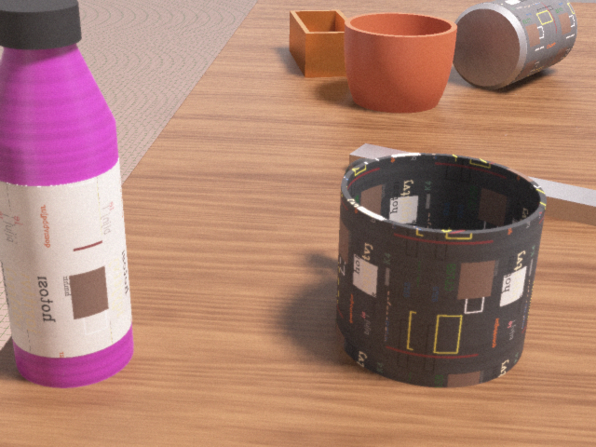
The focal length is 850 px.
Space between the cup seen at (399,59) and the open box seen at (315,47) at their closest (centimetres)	3.1 cm
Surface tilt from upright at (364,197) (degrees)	0°
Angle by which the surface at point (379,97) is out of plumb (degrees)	16°
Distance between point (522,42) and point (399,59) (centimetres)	12.2 cm
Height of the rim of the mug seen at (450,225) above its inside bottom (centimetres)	6.8 cm
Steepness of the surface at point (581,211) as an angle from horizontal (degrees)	90°
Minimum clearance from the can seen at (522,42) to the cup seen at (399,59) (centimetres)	3.0 cm
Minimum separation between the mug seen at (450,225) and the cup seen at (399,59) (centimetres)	24.5 cm
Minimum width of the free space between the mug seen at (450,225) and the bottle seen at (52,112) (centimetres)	9.0 cm
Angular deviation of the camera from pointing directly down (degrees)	64°
